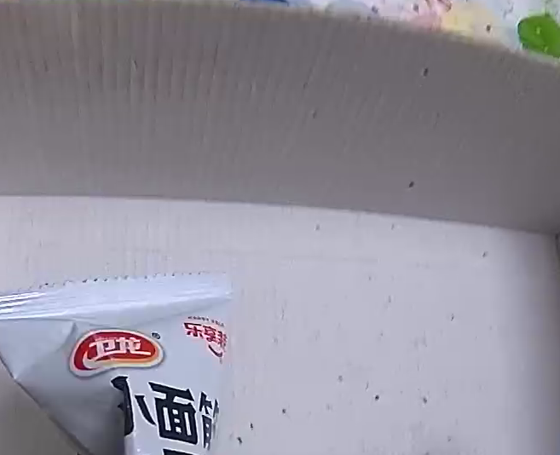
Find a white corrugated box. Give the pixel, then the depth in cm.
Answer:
(291, 112), 21.8 cm

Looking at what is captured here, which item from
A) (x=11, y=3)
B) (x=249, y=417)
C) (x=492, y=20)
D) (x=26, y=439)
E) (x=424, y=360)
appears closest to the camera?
(x=11, y=3)

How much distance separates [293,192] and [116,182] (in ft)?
0.234

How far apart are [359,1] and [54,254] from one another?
21.8cm

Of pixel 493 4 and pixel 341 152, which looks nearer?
pixel 341 152

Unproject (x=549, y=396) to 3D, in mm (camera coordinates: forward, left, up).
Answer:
(267, -126, -71)

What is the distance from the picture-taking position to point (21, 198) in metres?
0.247

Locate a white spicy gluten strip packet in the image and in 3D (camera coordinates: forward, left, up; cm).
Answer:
[147,385], at (13.0, 2.8, -3.3)

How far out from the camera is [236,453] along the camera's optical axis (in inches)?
8.85

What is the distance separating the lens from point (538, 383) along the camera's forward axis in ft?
0.879

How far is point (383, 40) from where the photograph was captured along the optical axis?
0.189 metres

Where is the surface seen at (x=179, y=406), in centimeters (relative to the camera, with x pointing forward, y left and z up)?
(13.4, 2.2, -3.9)

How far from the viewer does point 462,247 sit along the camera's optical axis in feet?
0.937

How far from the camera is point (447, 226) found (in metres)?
0.288

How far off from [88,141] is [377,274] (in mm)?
130

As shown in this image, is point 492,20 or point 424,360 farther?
point 492,20

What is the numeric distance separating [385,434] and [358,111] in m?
0.124

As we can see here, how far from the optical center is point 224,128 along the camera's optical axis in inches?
8.74

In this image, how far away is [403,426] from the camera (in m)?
0.244
